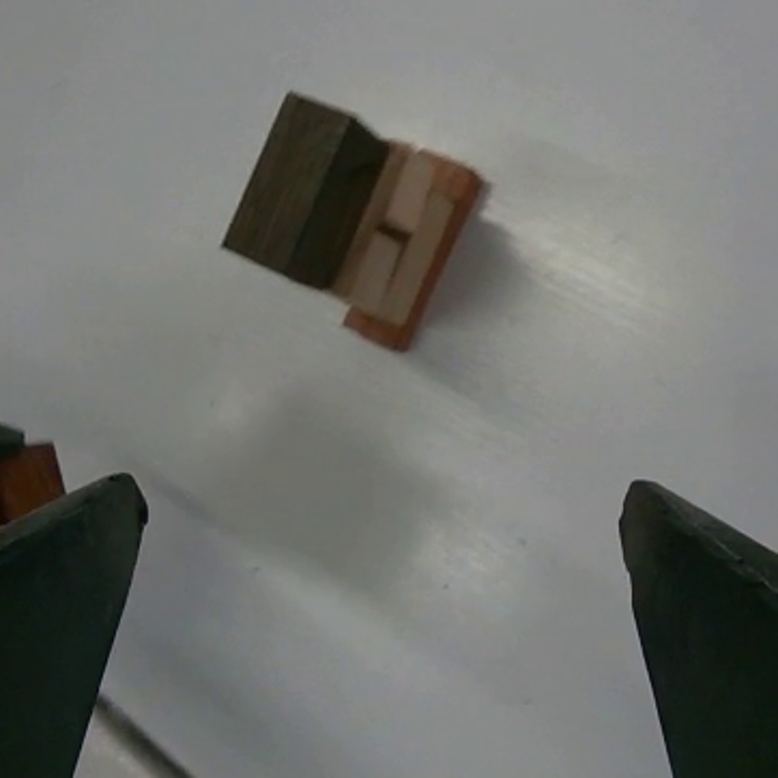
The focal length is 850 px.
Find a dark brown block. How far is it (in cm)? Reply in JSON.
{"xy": [321, 160], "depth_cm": 28.5}
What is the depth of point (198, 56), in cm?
45.6
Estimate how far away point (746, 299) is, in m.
0.342
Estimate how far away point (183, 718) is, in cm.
42.9
